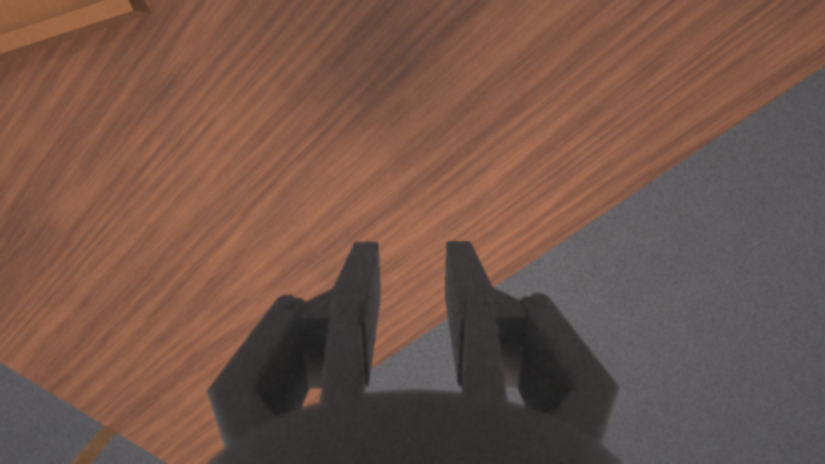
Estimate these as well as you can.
[INFO] the surface at (255, 206) side relative to gripper (left/right): left
[INFO] the surface at (490, 90) side relative to gripper (left/right): right
[INFO] the surface at (209, 174) side relative to gripper (left/right): left
[INFO] vertical error from the gripper axis to the surface at (490, 90), wrist view: up by 5.4 centimetres
[INFO] wrist image vertical delta from the tool axis to the surface at (209, 174): up by 0.3 centimetres
[INFO] the surface at (209, 174) approach depth from the jaw tips: 12.0 centimetres
